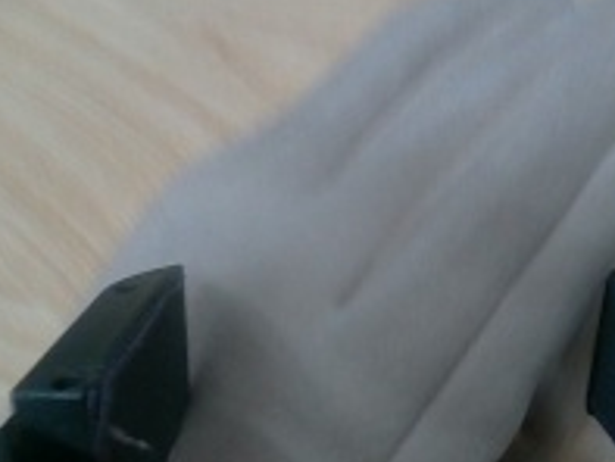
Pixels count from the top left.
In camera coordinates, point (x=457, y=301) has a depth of 10.9cm.
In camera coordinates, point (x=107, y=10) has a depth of 23.7cm.
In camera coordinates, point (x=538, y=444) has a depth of 10.1cm.
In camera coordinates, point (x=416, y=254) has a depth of 11.7cm.
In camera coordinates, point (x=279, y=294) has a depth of 12.0cm.
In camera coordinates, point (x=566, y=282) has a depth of 11.0cm.
